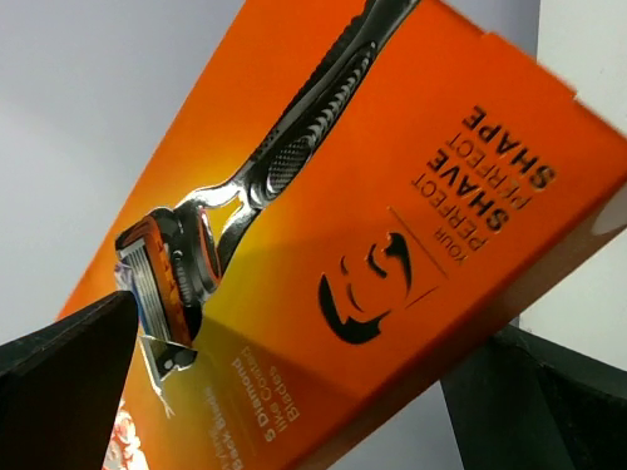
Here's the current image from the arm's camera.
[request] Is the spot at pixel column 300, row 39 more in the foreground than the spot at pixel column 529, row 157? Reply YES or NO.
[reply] NO
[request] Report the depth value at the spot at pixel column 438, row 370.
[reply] 10.1 cm
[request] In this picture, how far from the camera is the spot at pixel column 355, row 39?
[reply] 11.1 cm
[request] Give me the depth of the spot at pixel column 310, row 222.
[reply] 11.4 cm
